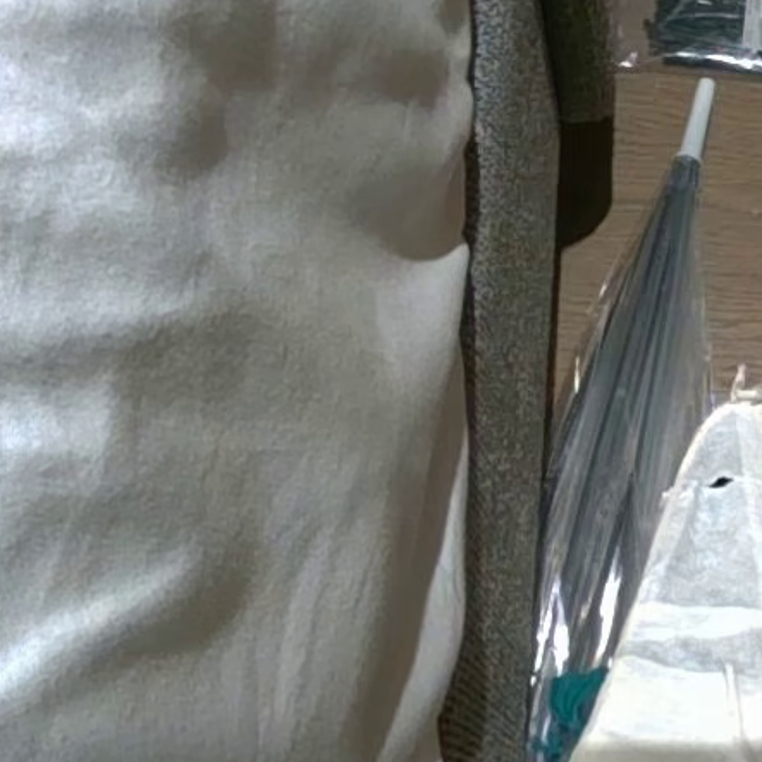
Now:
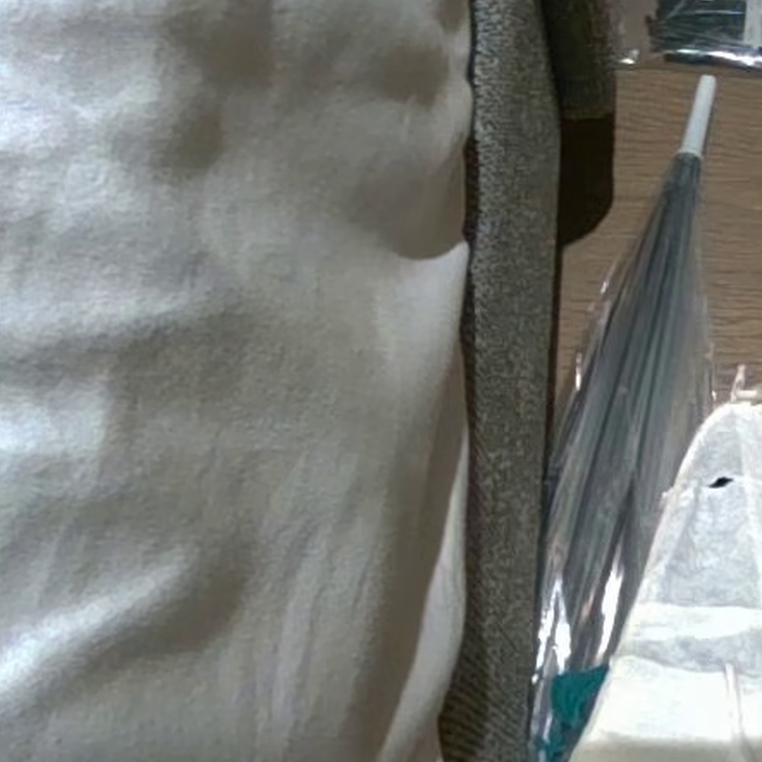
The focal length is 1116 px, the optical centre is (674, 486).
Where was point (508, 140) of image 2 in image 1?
[508, 142]
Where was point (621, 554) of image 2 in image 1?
[620, 555]
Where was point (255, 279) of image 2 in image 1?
[258, 280]
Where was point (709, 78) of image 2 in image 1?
[708, 81]
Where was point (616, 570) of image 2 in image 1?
[615, 571]
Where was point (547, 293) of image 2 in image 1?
[546, 295]
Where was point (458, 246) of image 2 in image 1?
[458, 248]
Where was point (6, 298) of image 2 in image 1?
[11, 298]
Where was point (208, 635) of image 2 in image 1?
[212, 634]
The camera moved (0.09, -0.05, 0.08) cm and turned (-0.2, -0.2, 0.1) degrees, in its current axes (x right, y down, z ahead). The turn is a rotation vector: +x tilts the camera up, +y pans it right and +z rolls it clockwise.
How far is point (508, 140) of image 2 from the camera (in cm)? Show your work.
Same point in image 1: (508, 142)
Lens distortion: small
With the camera's turn undone = (508, 142) rotated by (0.2, 0.2, -0.1) degrees = (511, 138)
Parallax in x = 511 − 508 = 3 px, too small to triangulate
Depth by eye ≈ 44.8 cm
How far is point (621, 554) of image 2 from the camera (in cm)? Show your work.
Same point in image 1: (620, 555)
Lens distortion: small
With the camera's turn undone = (620, 555) rotated by (0.2, 0.2, -0.1) degrees = (624, 551)
Parallax in x = 624 − 621 = 3 px, too small to triangulate
Depth by eye ≈ 66.5 cm
